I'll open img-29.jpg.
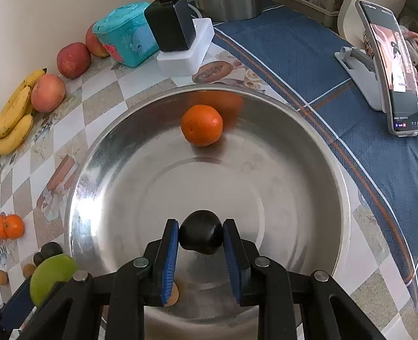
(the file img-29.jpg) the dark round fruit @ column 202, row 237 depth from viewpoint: 11.3cm
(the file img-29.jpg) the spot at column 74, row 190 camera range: 15.6cm
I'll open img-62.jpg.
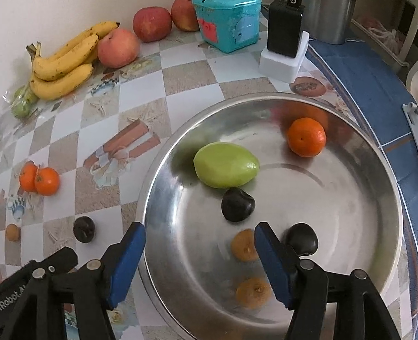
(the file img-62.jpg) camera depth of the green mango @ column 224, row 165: 15.3cm
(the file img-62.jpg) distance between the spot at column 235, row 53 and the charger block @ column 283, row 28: 10.2cm
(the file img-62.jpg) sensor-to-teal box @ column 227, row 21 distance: 20.7cm
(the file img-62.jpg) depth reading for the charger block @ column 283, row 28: 16.8cm
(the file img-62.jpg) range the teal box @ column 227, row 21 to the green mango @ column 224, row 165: 19.9cm
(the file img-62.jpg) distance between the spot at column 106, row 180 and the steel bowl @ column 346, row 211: 24.8cm
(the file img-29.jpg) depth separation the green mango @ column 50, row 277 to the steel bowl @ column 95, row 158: 8.5cm
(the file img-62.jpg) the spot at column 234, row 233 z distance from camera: 16.4cm
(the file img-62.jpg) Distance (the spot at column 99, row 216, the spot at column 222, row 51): 27.7cm
